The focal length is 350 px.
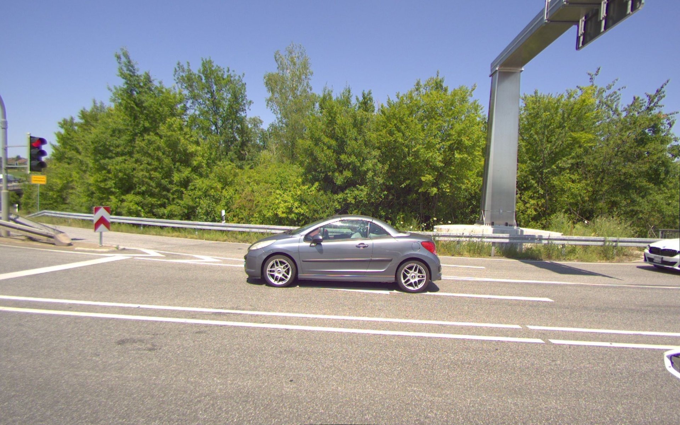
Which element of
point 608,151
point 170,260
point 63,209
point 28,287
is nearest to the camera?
point 28,287

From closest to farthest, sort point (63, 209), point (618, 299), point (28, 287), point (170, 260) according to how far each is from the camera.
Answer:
point (28, 287) < point (618, 299) < point (170, 260) < point (63, 209)

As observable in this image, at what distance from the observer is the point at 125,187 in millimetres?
21617

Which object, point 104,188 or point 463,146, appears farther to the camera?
point 104,188

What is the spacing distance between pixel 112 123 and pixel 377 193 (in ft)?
59.5

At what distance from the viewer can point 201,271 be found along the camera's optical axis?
7933 mm

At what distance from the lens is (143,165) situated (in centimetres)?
1908

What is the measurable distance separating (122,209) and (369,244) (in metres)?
18.3

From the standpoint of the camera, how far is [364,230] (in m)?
6.78

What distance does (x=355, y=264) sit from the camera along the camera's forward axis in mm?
6559

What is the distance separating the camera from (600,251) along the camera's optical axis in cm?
1340

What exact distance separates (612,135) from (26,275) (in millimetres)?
24731

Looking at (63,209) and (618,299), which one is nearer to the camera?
(618,299)

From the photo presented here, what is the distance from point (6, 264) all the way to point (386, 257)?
28.3ft

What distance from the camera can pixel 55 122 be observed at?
3202 cm

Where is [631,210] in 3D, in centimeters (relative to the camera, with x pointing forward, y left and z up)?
(2067, -1710, 27)

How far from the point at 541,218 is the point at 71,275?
67.1 feet

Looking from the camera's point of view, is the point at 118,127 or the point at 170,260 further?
the point at 118,127

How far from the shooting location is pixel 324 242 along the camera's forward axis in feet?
21.3

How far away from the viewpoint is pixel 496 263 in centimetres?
1102

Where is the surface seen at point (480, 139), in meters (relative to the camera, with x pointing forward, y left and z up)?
(16.33, -6.45, 3.39)

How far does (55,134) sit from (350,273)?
36024 millimetres

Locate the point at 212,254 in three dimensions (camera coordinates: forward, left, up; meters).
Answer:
(10.96, 4.09, -1.18)
